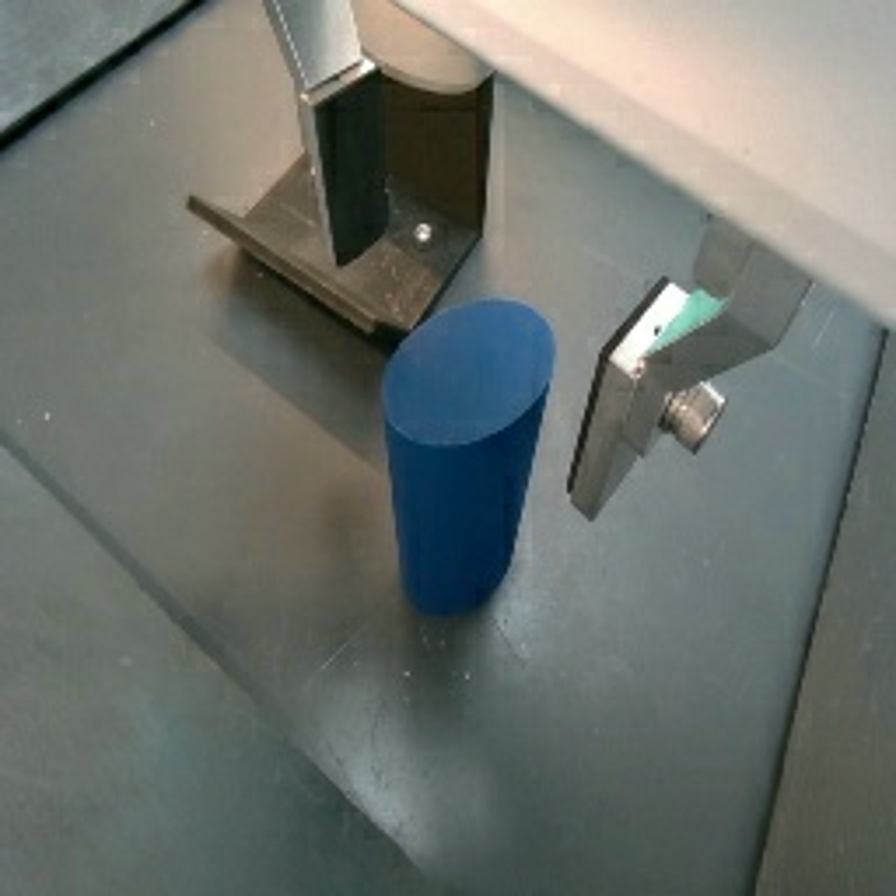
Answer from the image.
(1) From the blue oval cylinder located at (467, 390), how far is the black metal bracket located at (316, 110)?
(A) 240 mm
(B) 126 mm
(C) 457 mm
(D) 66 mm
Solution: D
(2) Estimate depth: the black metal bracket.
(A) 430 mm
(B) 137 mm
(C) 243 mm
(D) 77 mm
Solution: B
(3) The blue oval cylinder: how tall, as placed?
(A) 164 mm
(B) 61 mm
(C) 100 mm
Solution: C
